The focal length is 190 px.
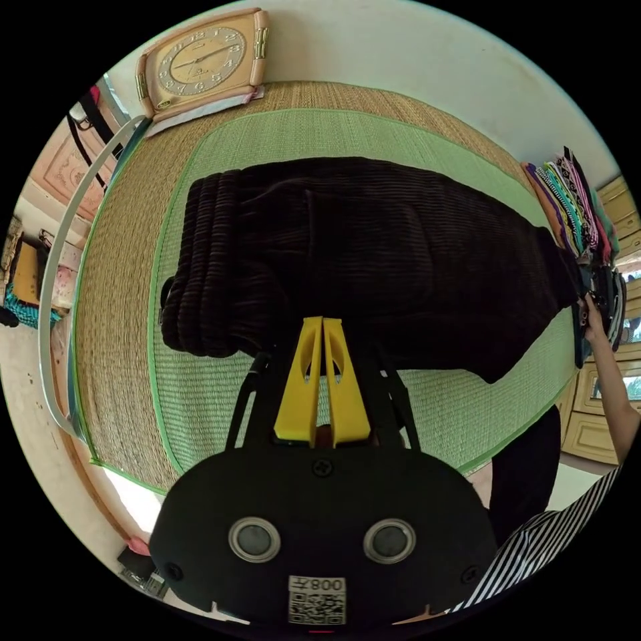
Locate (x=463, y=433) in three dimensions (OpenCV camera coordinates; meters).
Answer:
(0.221, 0.169, 0.221)

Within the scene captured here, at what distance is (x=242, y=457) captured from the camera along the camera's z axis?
0.048m

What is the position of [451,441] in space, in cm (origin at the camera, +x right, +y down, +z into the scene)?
(19.5, 17.4, 21.7)

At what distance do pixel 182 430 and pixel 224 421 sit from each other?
7.6cm

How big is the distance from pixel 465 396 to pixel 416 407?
0.312ft

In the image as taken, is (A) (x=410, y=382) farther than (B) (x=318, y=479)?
Yes

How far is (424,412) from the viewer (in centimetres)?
21.6

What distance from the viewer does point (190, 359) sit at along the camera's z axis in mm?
211

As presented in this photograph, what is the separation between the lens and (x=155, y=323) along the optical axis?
8.12 inches

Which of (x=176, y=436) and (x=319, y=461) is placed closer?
(x=319, y=461)

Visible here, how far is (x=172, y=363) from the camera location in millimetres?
207

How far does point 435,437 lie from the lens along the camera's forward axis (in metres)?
0.215

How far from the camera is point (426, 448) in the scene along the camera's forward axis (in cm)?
20.9

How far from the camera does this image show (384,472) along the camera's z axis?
4.5 cm

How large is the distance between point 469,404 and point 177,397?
1.415 ft

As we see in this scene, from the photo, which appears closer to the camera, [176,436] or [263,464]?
[263,464]

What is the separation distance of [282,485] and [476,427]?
34.7 cm

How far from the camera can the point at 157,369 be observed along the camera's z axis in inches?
7.96

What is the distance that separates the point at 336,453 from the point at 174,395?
0.268 meters

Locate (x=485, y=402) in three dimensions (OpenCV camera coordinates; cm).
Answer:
(27.3, 12.8, 23.1)

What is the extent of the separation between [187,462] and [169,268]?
29.4 centimetres
